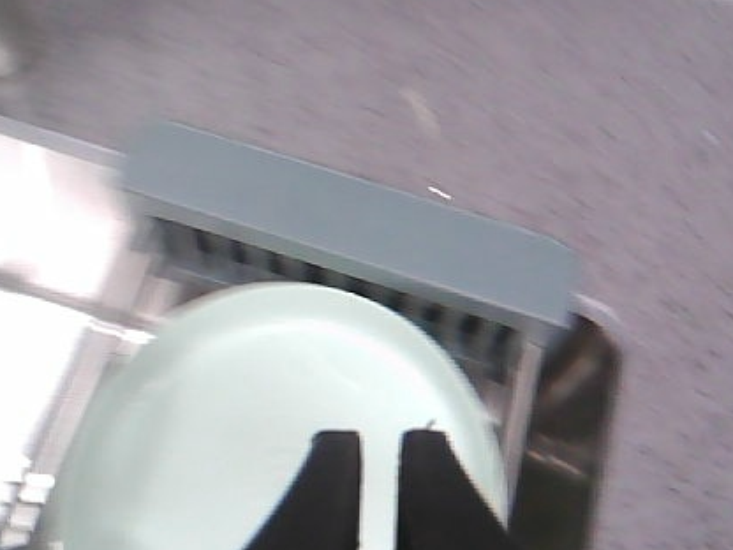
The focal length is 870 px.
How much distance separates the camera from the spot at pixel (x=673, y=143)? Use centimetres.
38.9 cm or so.

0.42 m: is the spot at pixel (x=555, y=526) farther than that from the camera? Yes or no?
no

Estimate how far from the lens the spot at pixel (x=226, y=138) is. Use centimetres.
I'd estimate 35.9 cm.

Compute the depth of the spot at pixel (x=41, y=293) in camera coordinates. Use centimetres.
46.9 cm.

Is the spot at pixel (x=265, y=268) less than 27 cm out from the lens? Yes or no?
no

